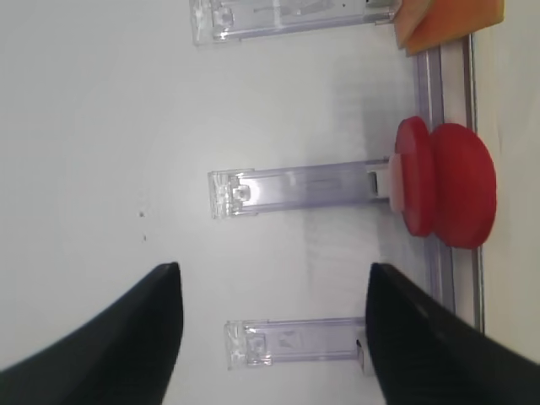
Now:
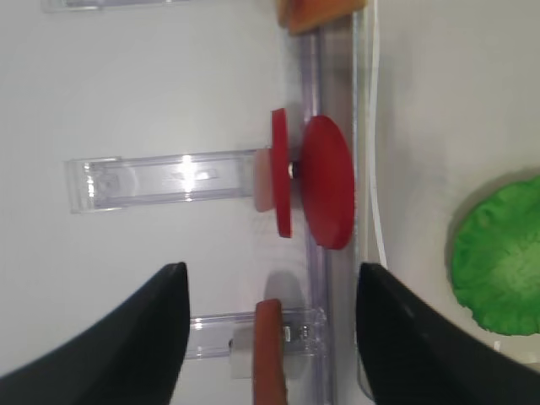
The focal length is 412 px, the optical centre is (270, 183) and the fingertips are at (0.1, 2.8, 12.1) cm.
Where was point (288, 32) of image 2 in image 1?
[405, 53]
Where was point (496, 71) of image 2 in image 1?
out of view
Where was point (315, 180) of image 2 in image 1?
[447, 183]
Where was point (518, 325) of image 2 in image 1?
out of view
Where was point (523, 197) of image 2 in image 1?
out of view
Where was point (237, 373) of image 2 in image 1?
[367, 372]
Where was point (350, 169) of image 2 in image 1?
[493, 167]
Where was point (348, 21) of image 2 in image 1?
[466, 40]
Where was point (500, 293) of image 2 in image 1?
out of view
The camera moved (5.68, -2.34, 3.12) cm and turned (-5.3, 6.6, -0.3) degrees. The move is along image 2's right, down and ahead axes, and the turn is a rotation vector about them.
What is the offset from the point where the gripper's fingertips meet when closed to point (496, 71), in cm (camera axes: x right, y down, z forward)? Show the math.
In image 1: out of view, so can't triangulate
Estimated depth: about 28.9 cm
Right of the camera: about 15.6 cm
Down from the camera: about -7.8 cm
From the fingertips = (right, down, depth) - fingertips = (15.6, -7.8, 28.9) - (0.1, 2.8, 12.1) = (15.5, -10.6, 16.8) cm
Between the fingers? no
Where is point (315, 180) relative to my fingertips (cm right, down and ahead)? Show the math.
In image 1: (447, 183)
Lens distortion: small
Corrected for the turn = (447, 183) rotated by (5.3, -6.6, 0.3) degrees = (394, 146)
Shift in x = 394 - 315 = 79 px
Pixels from centre = 394 - 270 = 124 px
Depth = (focal length * move right - pixels from centre * move ahead) / shift = (412 * 5.68 - 124 * 3.12) / 79 = (2340.16 - 386.88) / 79 = 1953.28 / 79 = 24.7 cm
Right of the camera = (x - centre x) * depth / focal length = (315 - 270) * 24.7 / 412 = 2.7 cm
Down from the camera = (y - centre y) * depth / focal length = (180 - 183) * 24.7 / 412 = -0.2 cm
From the fingertips = (right, down, depth) - fingertips = (2.7, -0.2, 24.7) - (0.1, 2.8, 12.1) = (2.6, -3.0, 12.6) cm
Between the fingers? no
